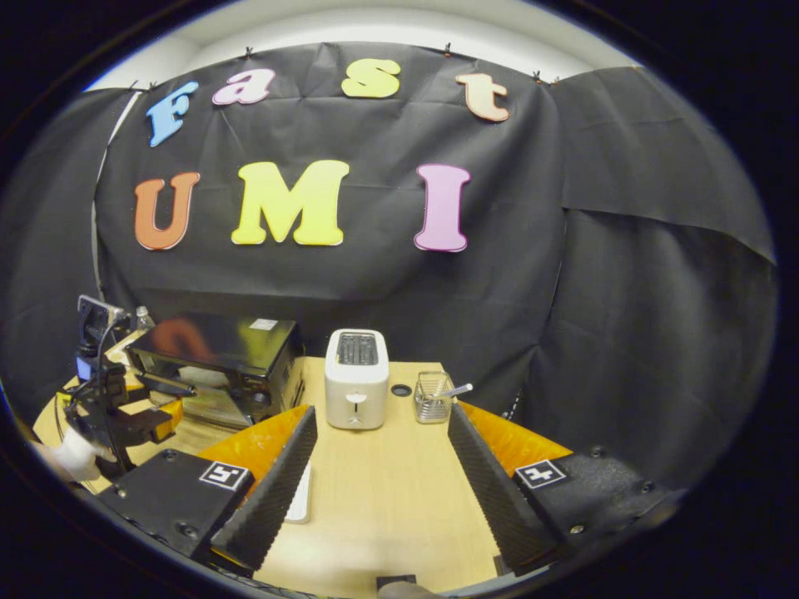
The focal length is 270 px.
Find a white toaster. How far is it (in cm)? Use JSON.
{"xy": [355, 378], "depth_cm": 44.8}
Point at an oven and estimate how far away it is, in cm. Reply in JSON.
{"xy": [215, 362], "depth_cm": 38.0}
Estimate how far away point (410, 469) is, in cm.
39.3
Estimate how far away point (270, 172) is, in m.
0.67
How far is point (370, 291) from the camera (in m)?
0.78
